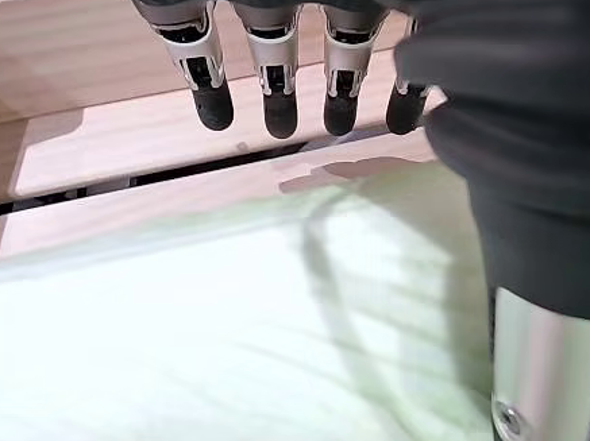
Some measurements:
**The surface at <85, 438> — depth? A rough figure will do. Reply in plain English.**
Looking through the camera, the surface at <85, 438> is about 14 cm away.

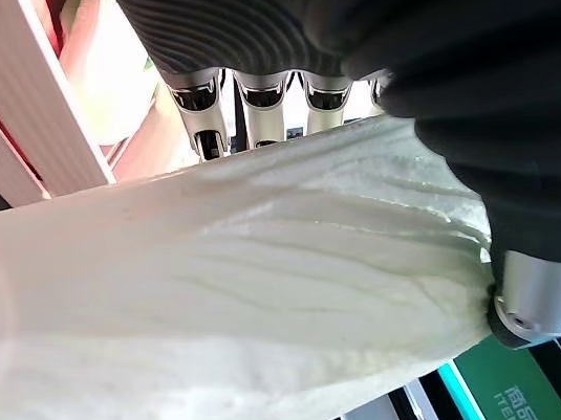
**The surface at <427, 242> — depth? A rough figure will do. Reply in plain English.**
Looking through the camera, the surface at <427, 242> is about 9 cm away.

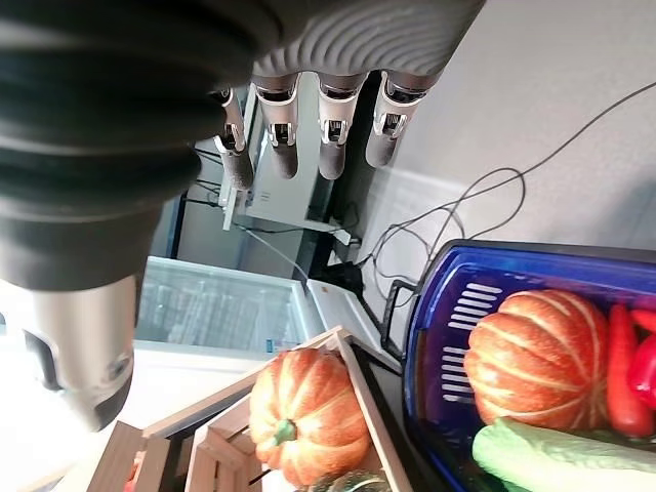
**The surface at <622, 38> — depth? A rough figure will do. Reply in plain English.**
Looking through the camera, the surface at <622, 38> is about 75 cm away.

